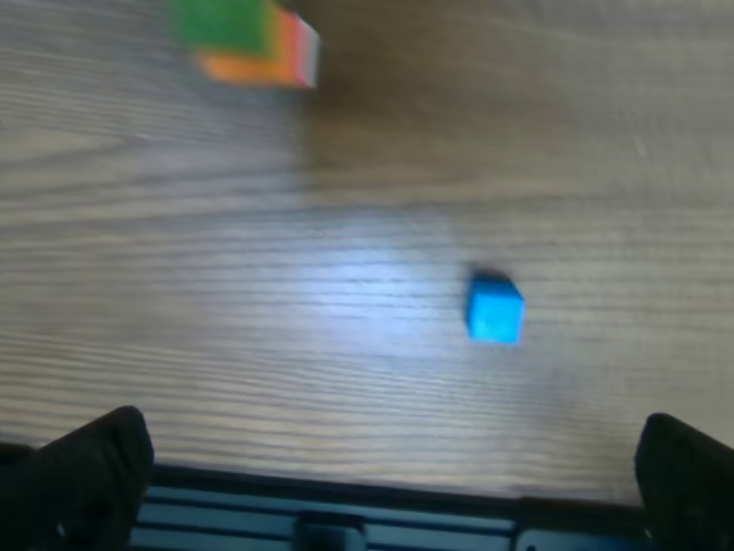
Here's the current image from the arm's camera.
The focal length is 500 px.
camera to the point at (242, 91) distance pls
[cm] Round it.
26 cm

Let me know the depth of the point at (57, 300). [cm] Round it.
30 cm

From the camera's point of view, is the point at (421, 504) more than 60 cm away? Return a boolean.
False

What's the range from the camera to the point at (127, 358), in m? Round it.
0.31 m

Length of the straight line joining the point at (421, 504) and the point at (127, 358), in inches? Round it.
8 in

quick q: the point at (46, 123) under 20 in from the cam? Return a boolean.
True

